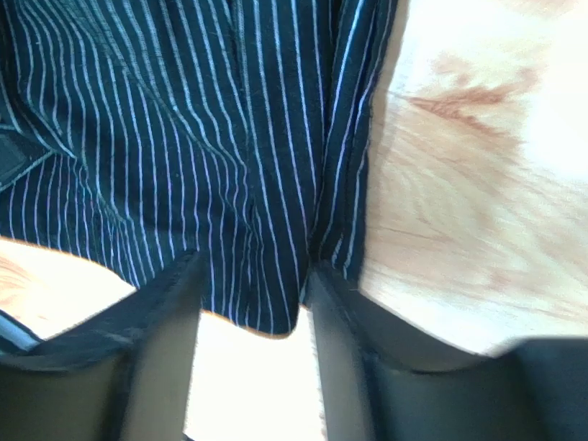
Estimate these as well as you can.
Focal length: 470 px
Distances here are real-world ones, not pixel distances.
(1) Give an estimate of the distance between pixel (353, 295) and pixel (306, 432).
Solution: around 12.2 centimeters
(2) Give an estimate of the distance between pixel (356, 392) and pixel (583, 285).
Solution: around 8.5 centimeters
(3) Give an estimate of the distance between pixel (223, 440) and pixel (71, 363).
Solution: around 19.2 centimeters
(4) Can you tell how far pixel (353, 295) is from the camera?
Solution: around 10.7 centimeters
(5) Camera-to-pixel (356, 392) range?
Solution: around 8.2 centimeters
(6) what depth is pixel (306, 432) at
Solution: around 20.3 centimeters
